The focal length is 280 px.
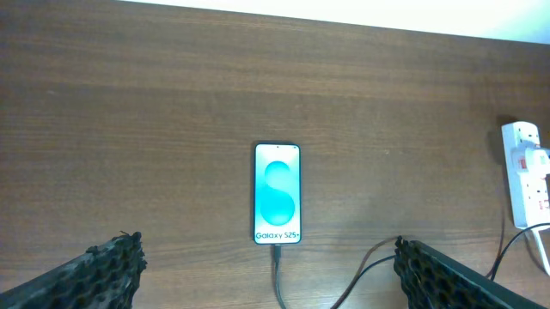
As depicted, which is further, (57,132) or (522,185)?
(522,185)

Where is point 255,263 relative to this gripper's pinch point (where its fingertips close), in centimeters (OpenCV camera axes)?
(-3.0, 13.4, 33.6)

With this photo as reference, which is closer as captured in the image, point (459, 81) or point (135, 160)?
point (135, 160)

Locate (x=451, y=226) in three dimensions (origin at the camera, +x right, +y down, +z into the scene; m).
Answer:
(0.323, 0.131, 0.507)

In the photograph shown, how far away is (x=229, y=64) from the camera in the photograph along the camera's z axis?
0.47m

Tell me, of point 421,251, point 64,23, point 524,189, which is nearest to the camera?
point 421,251

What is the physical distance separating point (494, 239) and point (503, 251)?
0.087 feet

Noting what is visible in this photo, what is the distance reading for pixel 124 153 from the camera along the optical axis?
1.379ft

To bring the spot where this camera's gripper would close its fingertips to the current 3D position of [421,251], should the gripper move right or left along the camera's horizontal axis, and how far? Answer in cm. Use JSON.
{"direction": "right", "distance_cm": 4.7}

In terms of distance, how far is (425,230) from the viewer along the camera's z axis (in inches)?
19.52

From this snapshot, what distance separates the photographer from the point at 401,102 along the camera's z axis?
1.737 ft

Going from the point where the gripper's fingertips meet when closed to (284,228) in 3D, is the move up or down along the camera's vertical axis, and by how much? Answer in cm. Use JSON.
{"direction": "down", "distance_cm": 8.2}

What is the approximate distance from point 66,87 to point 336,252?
0.49 meters

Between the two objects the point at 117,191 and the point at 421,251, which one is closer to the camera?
the point at 421,251

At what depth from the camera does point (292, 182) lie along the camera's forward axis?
0.45 meters

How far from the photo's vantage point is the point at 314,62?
50.7 centimetres

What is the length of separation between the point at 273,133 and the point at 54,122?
0.33m

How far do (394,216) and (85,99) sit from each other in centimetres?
54.0

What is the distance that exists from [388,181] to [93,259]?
49.3 cm

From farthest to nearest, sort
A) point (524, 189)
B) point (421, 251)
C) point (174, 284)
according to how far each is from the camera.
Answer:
point (524, 189)
point (174, 284)
point (421, 251)

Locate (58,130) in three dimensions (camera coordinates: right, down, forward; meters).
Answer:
(-0.320, -0.037, 0.408)

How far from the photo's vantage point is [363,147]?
0.50 meters

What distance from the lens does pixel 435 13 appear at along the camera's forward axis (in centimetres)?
51.2

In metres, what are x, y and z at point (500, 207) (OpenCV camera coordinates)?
(0.436, 0.101, 0.535)

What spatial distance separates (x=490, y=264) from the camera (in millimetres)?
511

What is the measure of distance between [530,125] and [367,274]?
1.454 feet

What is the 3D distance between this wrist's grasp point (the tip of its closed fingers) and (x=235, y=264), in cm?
36.1
